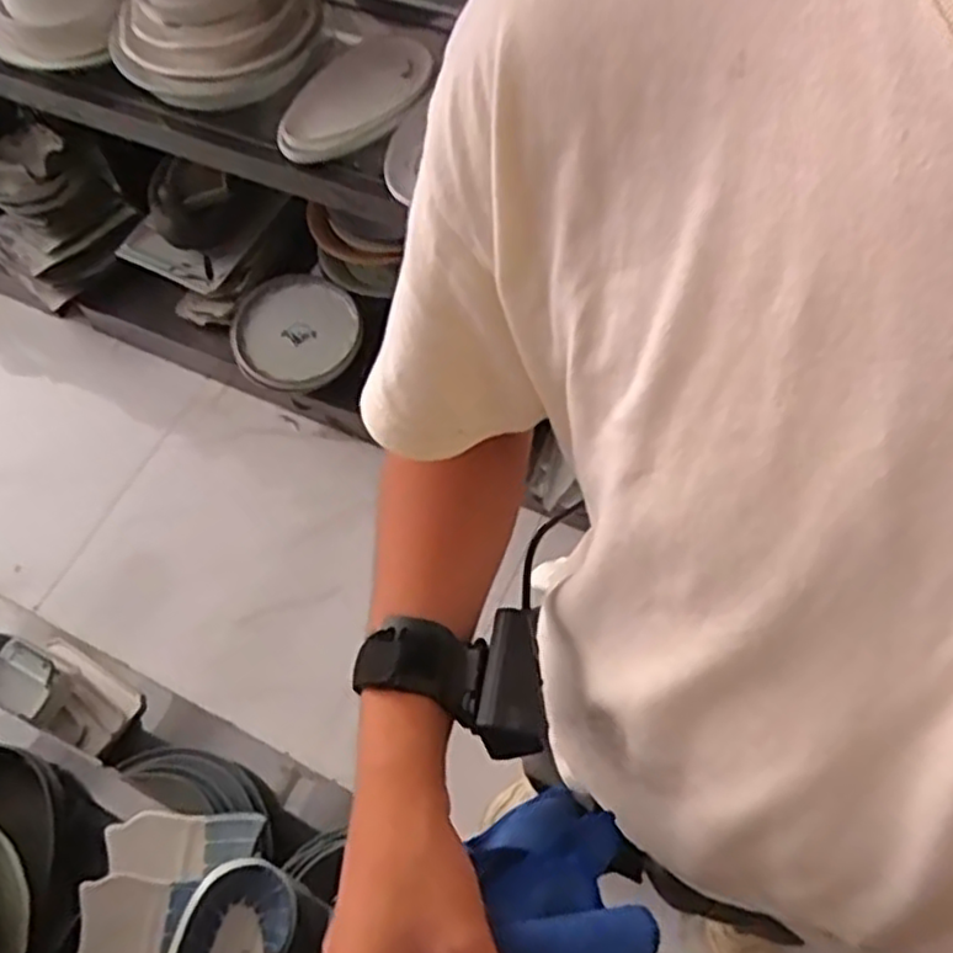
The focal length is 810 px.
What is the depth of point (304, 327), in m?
1.528
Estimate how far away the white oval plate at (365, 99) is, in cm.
120.4
